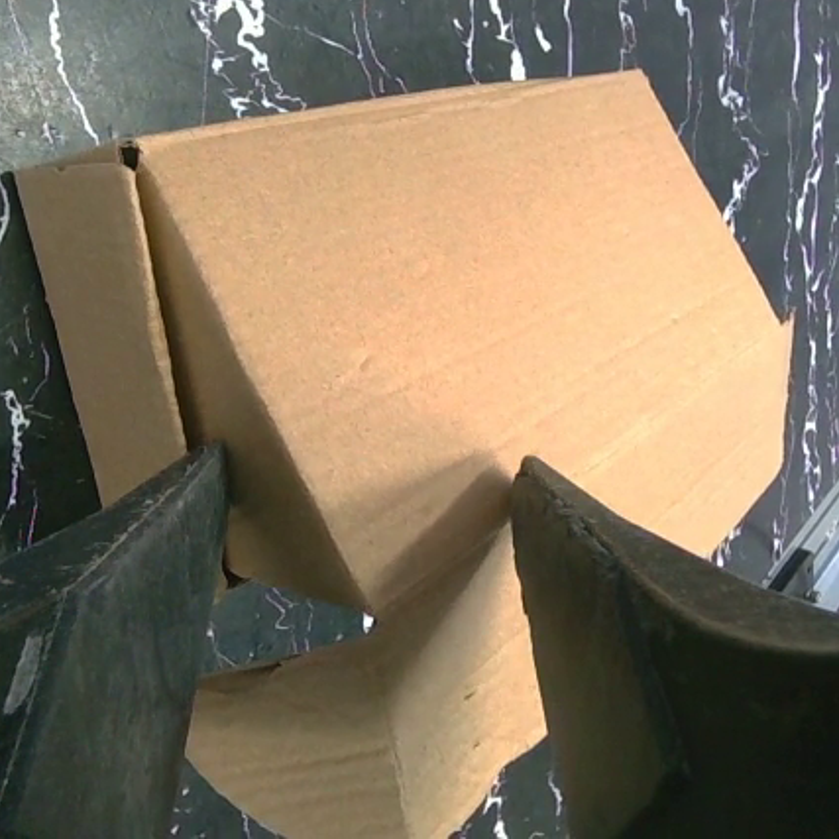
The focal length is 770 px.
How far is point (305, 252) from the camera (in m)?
0.144
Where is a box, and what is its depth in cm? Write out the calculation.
Position in the image: (397, 297)
Edges: (363, 103), (533, 741)
Apparent span = sqrt((533 - 363)^2 + (741 - 103)^2) = 660 px
True span: about 13.6 cm
Depth = focal length * true span / apparent span = 770 * 13.6 / 660 = 15.9 cm
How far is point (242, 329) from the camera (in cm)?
13.2
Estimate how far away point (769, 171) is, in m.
0.444
